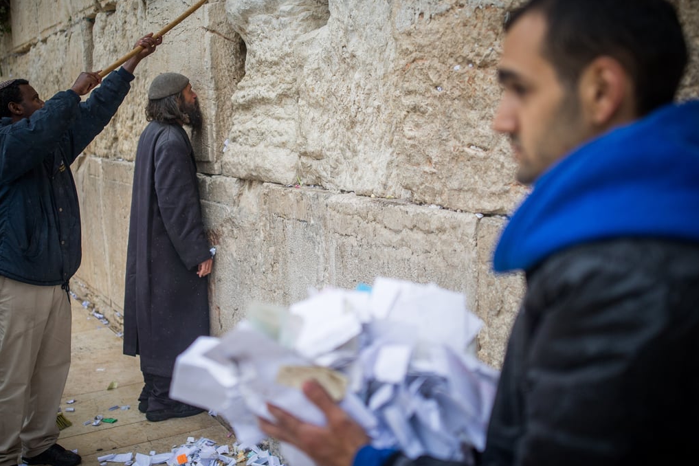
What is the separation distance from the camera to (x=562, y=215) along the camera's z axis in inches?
33.1

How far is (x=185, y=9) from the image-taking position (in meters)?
4.09

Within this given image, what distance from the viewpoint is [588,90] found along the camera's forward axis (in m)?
0.92

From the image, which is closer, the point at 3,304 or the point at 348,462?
the point at 348,462

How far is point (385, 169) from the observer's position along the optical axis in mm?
2638

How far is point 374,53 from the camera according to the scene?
2631 mm

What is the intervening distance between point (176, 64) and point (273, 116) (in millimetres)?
1175

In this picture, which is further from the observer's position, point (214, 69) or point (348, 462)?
point (214, 69)

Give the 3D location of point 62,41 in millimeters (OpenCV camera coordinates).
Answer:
(-2962, -1974, 6611)

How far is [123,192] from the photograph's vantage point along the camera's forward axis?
546 cm

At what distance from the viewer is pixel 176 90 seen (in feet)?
13.0

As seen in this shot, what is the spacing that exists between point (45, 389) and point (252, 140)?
179cm

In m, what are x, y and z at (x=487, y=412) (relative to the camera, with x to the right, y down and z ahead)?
(0.23, 0.30, 1.09)

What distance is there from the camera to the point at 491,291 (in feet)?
6.91

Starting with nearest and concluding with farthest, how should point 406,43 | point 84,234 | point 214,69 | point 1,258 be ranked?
point 406,43 < point 1,258 < point 214,69 < point 84,234

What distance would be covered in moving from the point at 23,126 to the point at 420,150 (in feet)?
6.69

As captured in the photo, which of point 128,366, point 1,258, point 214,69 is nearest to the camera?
point 1,258

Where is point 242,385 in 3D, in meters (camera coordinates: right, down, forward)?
(-0.19, 0.26, 1.12)

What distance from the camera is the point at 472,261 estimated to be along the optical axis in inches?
86.1

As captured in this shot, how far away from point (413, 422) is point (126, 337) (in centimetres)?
356

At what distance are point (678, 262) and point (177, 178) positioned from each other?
350 centimetres

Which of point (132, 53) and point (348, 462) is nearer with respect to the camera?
point (348, 462)

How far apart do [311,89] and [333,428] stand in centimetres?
227
